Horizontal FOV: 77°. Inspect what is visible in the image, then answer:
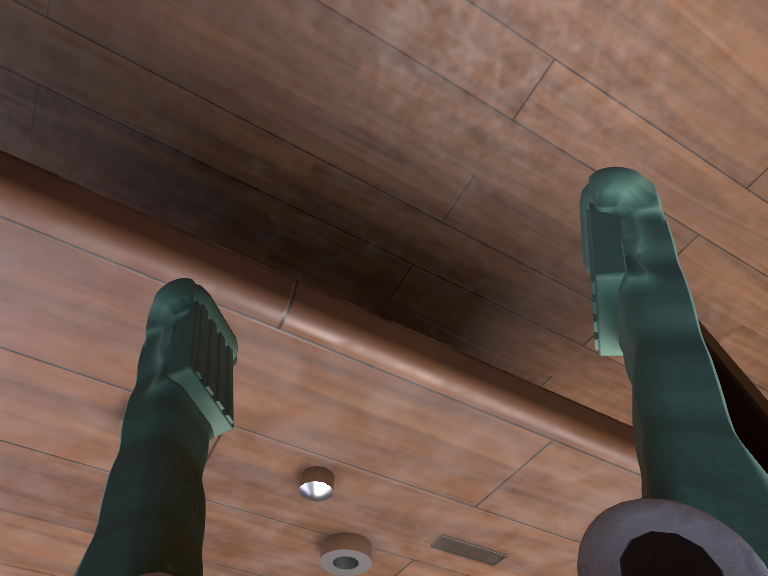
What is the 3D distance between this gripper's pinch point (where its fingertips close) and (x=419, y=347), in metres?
0.27

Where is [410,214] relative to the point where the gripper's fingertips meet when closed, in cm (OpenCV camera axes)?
(5.8, -16.1, 95.9)

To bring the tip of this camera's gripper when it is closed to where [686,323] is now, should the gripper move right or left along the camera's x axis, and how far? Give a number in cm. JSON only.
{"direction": "right", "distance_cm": 4.7}

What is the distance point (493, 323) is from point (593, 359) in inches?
12.57

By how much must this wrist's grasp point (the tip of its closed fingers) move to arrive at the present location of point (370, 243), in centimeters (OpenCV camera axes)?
(-3.4, -9.9, 100.2)

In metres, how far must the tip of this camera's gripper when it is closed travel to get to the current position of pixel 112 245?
0.26

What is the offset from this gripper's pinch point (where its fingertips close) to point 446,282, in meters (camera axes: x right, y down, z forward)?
(0.153, -0.008, 1.063)

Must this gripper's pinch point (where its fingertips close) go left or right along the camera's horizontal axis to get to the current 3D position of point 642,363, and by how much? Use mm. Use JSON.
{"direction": "right", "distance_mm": 38}

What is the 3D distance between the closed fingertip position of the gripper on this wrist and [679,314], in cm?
7.3

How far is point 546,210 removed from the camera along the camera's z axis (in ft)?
3.57

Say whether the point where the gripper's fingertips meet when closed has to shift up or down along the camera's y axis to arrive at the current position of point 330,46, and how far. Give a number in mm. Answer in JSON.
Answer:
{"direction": "up", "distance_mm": 444}

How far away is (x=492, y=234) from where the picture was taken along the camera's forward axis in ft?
3.68

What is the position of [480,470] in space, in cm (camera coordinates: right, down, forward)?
(9.0, 17.1, 45.2)

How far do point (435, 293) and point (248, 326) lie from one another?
0.89 meters

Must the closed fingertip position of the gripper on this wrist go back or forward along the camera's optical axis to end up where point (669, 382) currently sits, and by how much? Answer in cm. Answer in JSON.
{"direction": "back", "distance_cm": 6.6}

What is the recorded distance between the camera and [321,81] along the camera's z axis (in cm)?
93.6

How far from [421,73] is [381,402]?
733mm

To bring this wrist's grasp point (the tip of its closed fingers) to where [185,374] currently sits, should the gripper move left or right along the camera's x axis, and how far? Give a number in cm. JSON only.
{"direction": "left", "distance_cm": 4.5}

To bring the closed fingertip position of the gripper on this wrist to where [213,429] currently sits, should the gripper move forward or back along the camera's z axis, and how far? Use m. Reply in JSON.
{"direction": "back", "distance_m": 0.020}

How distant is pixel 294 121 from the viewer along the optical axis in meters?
0.98
